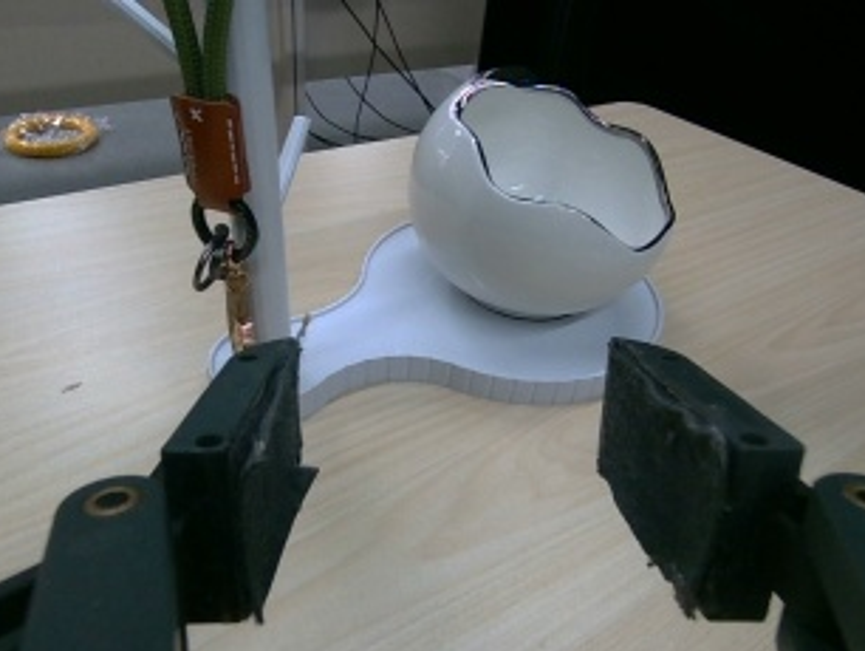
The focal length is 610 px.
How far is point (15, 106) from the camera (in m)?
1.352
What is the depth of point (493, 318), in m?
0.319
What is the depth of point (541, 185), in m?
0.363
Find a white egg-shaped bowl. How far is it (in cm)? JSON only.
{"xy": [515, 256], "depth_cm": 26.8}
